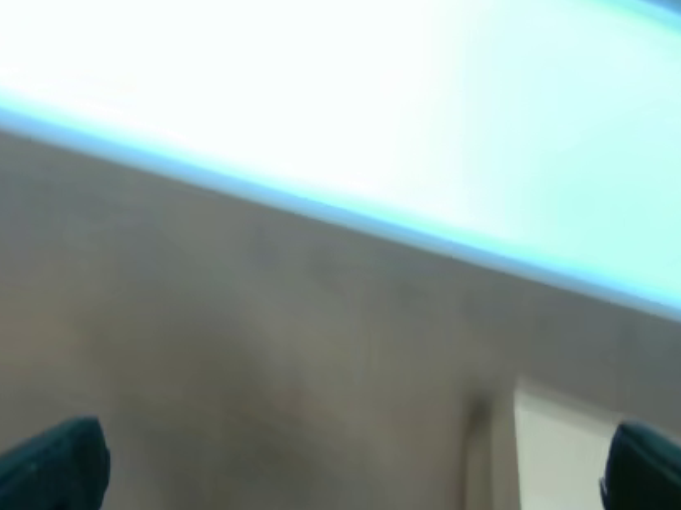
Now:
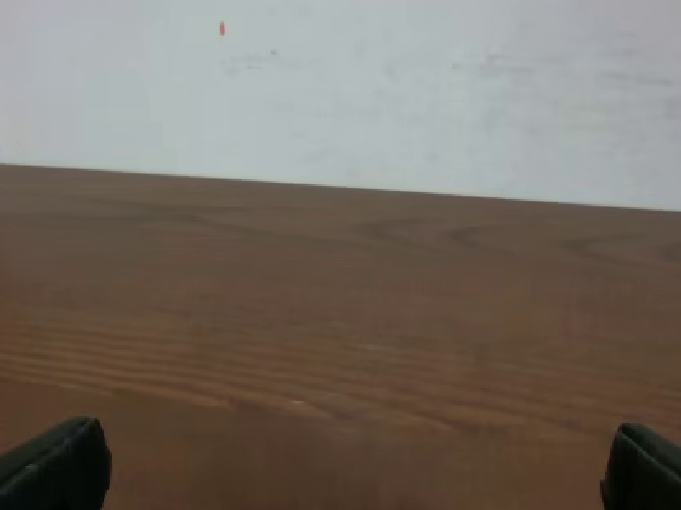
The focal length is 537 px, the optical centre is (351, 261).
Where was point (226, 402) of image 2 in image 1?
[111, 395]
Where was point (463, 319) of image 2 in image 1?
[299, 342]
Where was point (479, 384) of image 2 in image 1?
[293, 401]
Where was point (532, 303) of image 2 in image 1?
[354, 334]
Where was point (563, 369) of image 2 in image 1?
[354, 395]
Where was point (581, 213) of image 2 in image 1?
[426, 246]
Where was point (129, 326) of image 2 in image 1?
[40, 313]
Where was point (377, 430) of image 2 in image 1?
[214, 430]
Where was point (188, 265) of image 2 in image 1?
[94, 254]
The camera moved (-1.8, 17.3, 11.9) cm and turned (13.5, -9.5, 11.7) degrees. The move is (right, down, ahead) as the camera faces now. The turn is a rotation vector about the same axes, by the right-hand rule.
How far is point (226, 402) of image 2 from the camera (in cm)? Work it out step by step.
Match in image 1: (111, 395)
Lens distortion: small
With the camera's turn undone = (111, 395) rotated by (-13.5, 9.5, -11.7) degrees = (239, 569)
Shift in y = 569 - 402 = 167 px
Pixels from centre = 569 - 261 = 308 px
Depth = (focal length * move down - pixels from centre * move ahead) / shift = (537 * 17.3 - 308 * 11.9) / 167 = (9290.1 - 3665.2) / 167 = 5624.9 / 167 = 33.7 cm
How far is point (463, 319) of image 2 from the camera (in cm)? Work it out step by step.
Match in image 1: (299, 342)
Lens distortion: small
With the camera's turn undone = (299, 342) rotated by (-13.5, 9.5, -11.7) degrees = (420, 479)
Shift in y = 479 - 319 = 160 px
Pixels from centre = 479 - 261 = 218 px
Depth = (focal length * move down - pixels from centre * move ahead) / shift = (537 * 17.3 - 218 * 11.9) / 160 = (9290.1 - 2594.2) / 160 = 6695.9 / 160 = 41.8 cm
